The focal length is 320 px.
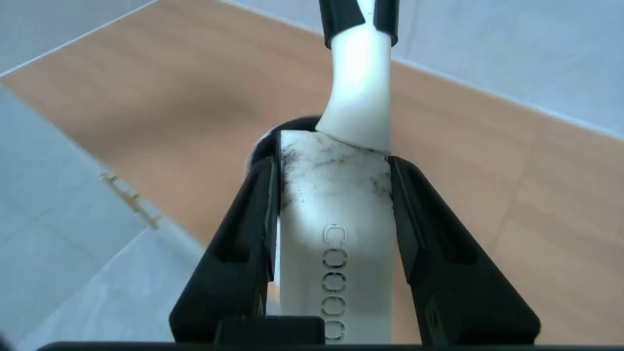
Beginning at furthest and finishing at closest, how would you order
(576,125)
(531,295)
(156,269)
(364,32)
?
(156,269) > (576,125) > (531,295) > (364,32)

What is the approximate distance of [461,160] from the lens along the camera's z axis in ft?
1.765

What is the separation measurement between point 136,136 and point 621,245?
800mm

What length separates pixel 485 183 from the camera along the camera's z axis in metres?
0.505

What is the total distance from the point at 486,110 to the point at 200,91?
591mm

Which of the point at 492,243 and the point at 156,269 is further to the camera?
the point at 156,269

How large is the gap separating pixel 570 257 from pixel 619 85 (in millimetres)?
291

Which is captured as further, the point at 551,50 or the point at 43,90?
the point at 43,90

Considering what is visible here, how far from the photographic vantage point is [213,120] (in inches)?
24.81

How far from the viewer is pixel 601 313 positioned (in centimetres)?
37.5

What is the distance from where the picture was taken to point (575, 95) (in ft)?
1.745

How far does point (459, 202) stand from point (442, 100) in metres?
0.250

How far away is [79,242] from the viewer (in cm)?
108.8

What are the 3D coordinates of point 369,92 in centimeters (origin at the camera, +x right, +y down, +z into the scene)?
(3.3, -4.6, 17.7)

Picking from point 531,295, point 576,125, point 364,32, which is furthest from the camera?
point 576,125

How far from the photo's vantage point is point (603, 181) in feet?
1.631

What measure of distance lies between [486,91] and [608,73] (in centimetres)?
18.1

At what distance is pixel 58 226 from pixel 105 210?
0.466ft

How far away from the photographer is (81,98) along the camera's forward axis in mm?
705

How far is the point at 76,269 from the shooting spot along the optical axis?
1130mm

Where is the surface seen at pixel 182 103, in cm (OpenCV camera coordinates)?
(-27.0, -15.1, 67.1)

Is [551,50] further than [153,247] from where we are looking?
No

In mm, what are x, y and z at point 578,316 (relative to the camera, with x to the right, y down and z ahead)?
(318, 168, 374)
